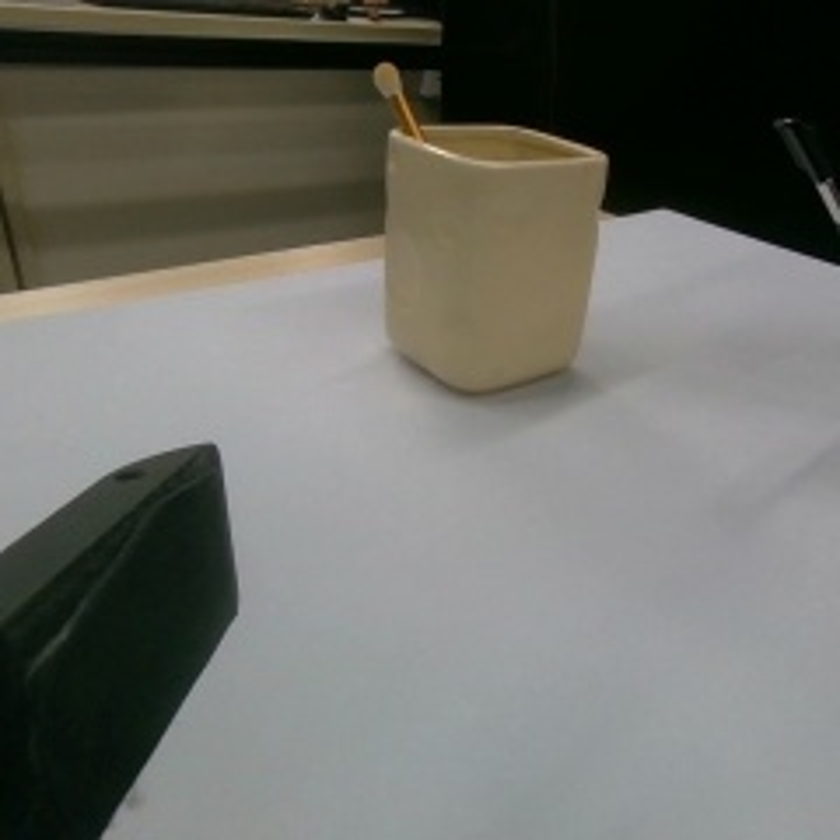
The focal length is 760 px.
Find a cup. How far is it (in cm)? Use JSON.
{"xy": [488, 253], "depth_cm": 32.5}
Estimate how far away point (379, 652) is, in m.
0.223
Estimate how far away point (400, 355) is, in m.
0.396
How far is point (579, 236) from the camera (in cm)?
34.9
